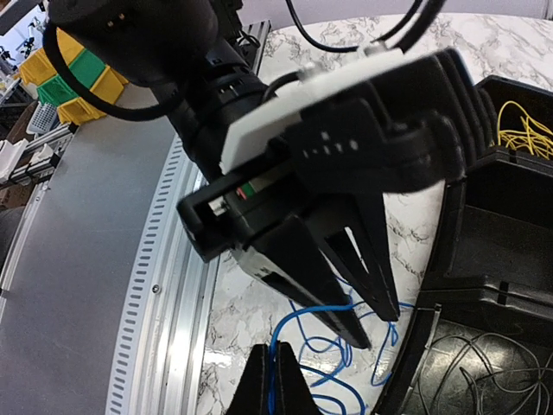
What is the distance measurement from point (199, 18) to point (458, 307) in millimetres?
238

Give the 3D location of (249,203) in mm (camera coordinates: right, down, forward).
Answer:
(-8, -1, 113)

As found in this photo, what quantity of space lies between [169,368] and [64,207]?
40.0 centimetres

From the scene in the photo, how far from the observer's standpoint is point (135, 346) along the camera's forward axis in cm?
29.9

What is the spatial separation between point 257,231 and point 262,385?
0.056m

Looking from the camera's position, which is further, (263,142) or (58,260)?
(58,260)

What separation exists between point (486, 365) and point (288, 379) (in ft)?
0.763

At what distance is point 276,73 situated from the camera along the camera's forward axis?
1.575 ft

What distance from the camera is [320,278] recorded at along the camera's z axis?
0.119 m

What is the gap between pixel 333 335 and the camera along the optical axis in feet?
0.810

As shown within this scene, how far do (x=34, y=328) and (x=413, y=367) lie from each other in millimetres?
536

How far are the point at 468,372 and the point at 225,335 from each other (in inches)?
9.16

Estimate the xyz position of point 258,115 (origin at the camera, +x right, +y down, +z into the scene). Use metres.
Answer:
(-0.003, -0.026, 0.086)

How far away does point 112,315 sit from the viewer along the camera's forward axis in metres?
0.331

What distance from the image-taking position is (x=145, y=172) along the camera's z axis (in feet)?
1.475

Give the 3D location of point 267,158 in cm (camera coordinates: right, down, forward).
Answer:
(-0.1, -1.9, 12.0)

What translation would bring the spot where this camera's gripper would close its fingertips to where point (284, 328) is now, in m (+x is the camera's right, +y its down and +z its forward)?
(0.013, 0.064, 0.171)

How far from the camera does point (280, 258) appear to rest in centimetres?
11.2

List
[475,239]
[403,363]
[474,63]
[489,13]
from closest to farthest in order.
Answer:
[403,363] < [475,239] < [474,63] < [489,13]

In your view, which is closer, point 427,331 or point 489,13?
point 427,331

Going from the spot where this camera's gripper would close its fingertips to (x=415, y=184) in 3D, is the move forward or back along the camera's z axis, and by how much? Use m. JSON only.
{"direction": "back", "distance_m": 0.043}

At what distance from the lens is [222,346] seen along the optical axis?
0.271 metres

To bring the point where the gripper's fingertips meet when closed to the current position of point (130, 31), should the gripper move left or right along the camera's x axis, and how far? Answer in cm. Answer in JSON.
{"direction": "left", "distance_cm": 5.0}

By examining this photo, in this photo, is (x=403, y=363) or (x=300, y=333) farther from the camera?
(x=300, y=333)

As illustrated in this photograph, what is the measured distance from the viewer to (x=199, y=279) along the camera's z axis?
12.62 inches

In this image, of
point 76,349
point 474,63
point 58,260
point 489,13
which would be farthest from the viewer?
point 489,13

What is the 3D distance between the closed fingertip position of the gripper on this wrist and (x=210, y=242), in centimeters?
5.2
